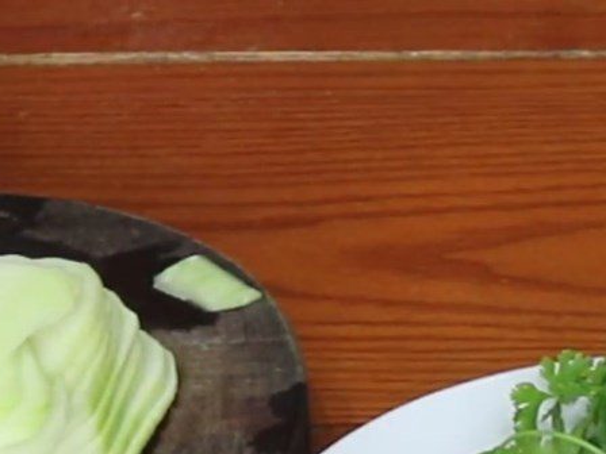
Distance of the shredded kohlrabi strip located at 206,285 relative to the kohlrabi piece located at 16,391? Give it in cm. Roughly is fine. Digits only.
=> 11
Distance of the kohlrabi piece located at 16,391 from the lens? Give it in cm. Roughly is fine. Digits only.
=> 79
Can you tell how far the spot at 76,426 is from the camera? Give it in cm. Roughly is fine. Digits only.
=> 80
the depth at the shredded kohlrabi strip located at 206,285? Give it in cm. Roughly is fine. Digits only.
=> 87
